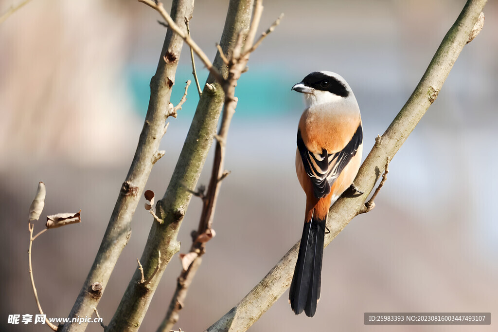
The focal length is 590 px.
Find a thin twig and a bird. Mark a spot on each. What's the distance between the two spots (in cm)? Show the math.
Thin twig: at (31, 275), depth ≈ 48.4 cm
Bird: at (323, 172), depth ≈ 59.6 cm
Gap across the image ≈ 26.7 cm
Depth gap = 59.6 − 48.4 = 11.2 cm
Distance = √(gap across the image² + depth gap²) = √(26.7² + 11.2²) = 29.0 cm
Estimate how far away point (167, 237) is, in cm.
47.5
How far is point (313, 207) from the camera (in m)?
0.576
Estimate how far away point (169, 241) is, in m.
0.477
